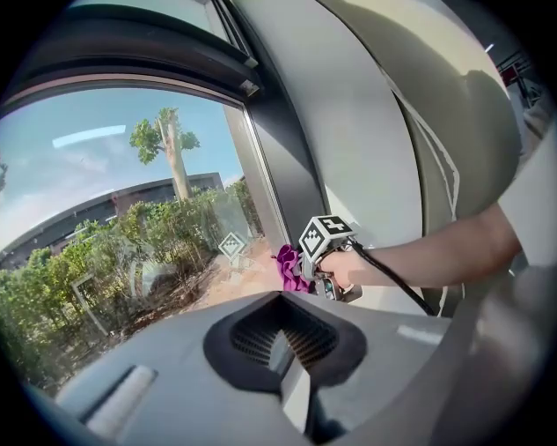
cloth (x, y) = <287, 265>
